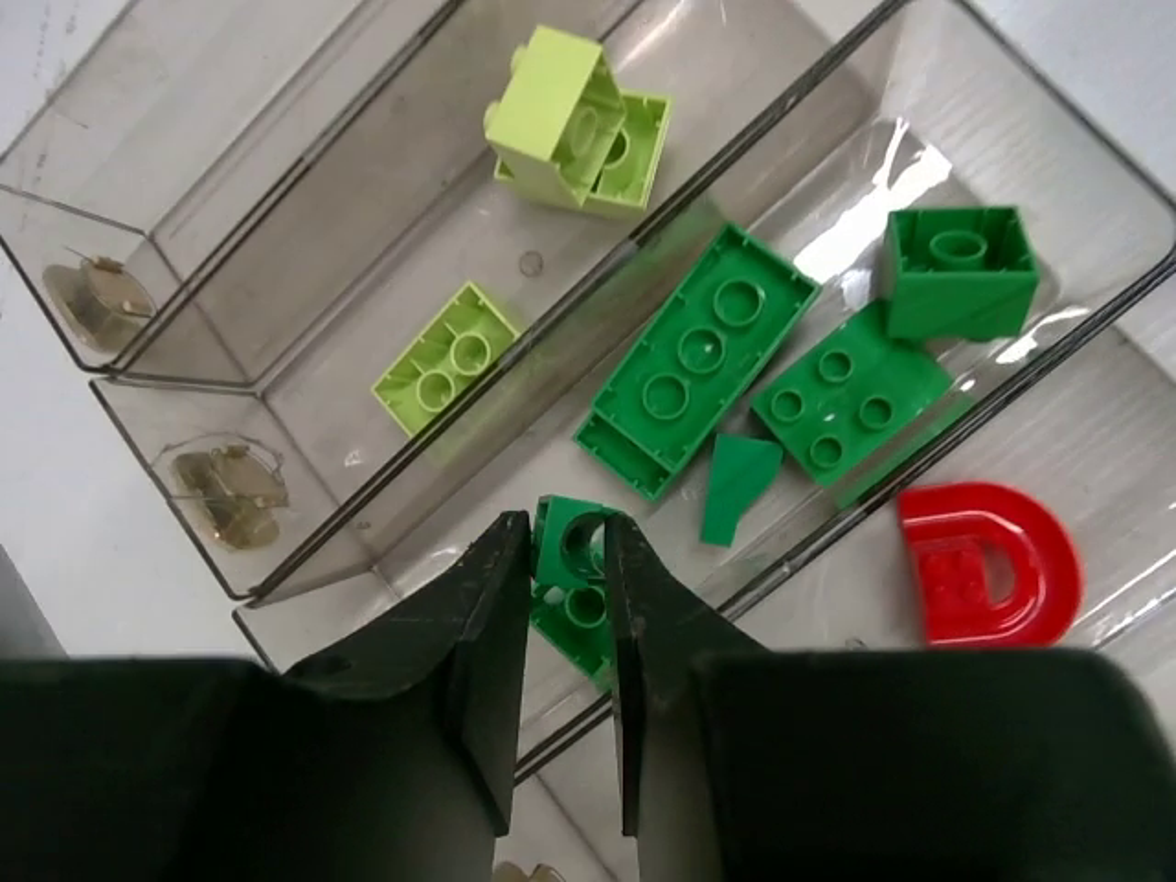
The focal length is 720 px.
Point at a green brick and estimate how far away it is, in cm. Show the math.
Pixel: (737, 304)
Opposite edges: (613, 469), (774, 254)
Span in the image = √((774 - 613)² + (469 - 254)²) = 269 px
Real span ≈ 7.6 cm
Distance = focal length · real span / span in the image = 720 · 7.6 / 269 = 20.3 cm
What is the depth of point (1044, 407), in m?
0.198
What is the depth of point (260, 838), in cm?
4.7
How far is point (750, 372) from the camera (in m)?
0.193
